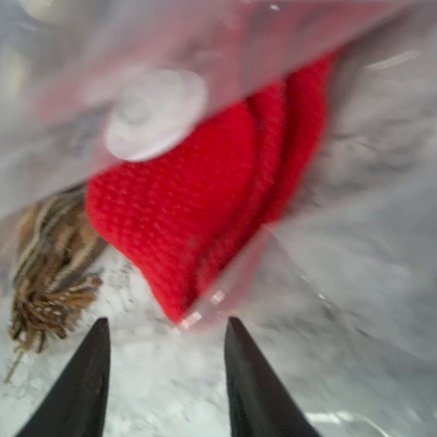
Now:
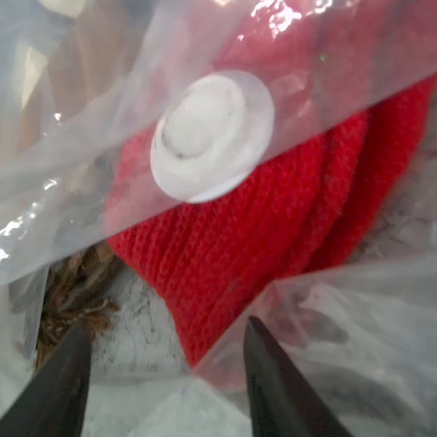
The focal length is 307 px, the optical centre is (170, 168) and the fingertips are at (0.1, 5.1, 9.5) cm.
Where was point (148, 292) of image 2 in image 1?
[126, 268]
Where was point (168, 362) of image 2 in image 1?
[145, 326]
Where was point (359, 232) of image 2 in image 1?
[287, 199]
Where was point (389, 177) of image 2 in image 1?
[306, 152]
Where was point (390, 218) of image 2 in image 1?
[310, 187]
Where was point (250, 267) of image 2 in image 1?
[204, 227]
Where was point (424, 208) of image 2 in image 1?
[333, 177]
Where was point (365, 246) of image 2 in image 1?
[294, 210]
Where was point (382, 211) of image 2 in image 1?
[302, 181]
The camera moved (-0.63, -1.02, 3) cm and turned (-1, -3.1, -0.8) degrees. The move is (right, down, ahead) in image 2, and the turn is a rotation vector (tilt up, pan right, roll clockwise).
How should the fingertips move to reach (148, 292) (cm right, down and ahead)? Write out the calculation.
In image 1: (126, 268)
Lens distortion: small
Corrected for the turn = (126, 268) rotated by (1, 3.1, 0.8) degrees = (142, 261)
Shift in y = 261 - 292 = -31 px
Pixels from centre = 261 - 168 = 93 px
Depth = (focal length * move down - pixels from centre * move ahead) / shift = (307 * (-1.02) - 93 * 3) / (-31) = (-313.14 - 279) / (-31) = -592.14 / (-31) = 19.1 cm
Right of the camera ≈ -1.4 cm
Down from the camera ≈ 7.2 cm
From the fingertips = (right, down, depth) - fingertips = (-1.4, 7.2, 19.1) - (0.1, 5.1, 9.5) = (-1.5, 2.1, 9.6) cm
Between the fingers? no
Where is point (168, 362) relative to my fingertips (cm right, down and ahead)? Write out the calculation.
In image 1: (145, 326)
Lens distortion: small
Corrected for the turn = (145, 326) rotated by (1, 3.1, 0.8) degrees = (160, 319)
Shift in y = 319 - 362 = -43 px
Pixels from centre = 319 - 168 = 151 px
Depth = (focal length * move down - pixels from centre * move ahead) / shift = (307 * (-1.02) - 151 * 3) / (-43) = (-313.14 - 453) / (-43) = -766.14 / (-43) = 17.8 cm
Right of the camera ≈ -0.1 cm
Down from the camera ≈ 10.6 cm
From the fingertips = (right, down, depth) - fingertips = (-0.1, 10.6, 17.8) - (0.1, 5.1, 9.5) = (-0.2, 5.5, 8.3) cm
Between the fingers? no
